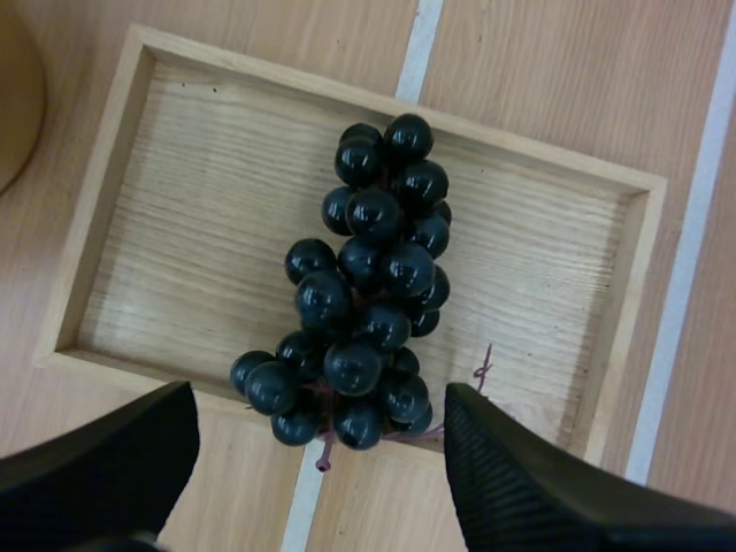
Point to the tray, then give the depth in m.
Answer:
(174, 196), 0.216 m

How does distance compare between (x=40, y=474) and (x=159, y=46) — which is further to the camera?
(x=159, y=46)

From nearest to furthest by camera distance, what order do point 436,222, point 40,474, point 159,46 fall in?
point 40,474 → point 436,222 → point 159,46

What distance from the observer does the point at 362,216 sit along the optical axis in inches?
6.64

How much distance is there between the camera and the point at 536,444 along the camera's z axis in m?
0.08

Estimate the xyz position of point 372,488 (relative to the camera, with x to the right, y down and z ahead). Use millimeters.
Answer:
(1, 105, 225)

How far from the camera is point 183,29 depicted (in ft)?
0.74

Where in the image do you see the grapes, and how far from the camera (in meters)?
(368, 277), 0.175 meters

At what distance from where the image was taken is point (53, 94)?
0.22 metres

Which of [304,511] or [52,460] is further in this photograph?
[304,511]

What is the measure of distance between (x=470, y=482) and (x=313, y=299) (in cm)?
8.7

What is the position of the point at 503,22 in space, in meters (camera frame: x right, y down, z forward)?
(0.070, -0.136, 0.233)

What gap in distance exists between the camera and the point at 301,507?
224mm

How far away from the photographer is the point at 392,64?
9.06 inches

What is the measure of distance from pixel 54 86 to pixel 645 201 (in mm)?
298

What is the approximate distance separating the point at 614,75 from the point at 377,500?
0.26 m

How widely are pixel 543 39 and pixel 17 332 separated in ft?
1.01

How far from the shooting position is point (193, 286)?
0.708 ft

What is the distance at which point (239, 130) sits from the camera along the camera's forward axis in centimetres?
21.8
